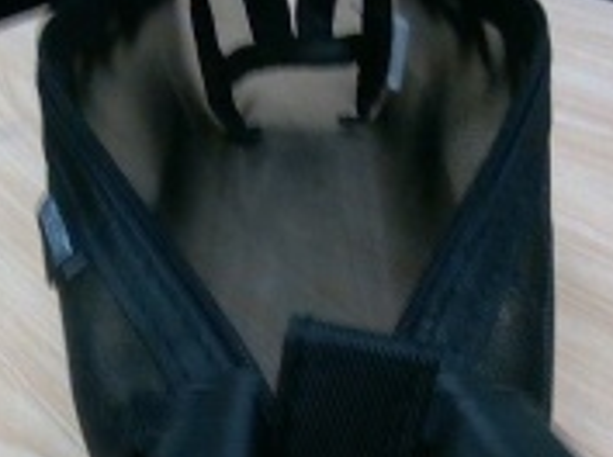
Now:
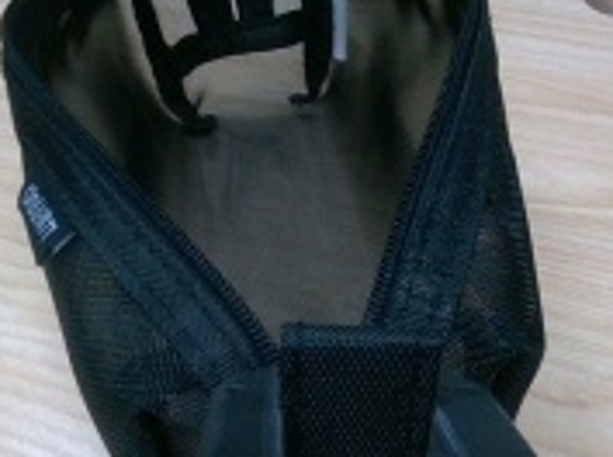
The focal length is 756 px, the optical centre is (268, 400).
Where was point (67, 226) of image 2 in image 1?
moved
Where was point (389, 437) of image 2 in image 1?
moved
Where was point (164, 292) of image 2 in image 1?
moved
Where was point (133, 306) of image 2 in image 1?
moved
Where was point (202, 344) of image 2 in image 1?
moved
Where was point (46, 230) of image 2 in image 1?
moved
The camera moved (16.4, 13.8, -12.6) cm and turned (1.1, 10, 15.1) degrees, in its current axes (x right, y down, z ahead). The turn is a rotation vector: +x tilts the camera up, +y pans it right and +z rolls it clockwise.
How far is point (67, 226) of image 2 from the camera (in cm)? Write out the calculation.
Same point in image 1: it moved, so can't triangulate
Depth: about 12.3 cm
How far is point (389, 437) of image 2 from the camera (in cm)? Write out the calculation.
Same point in image 1: it moved, so can't triangulate
Depth: about 9.1 cm
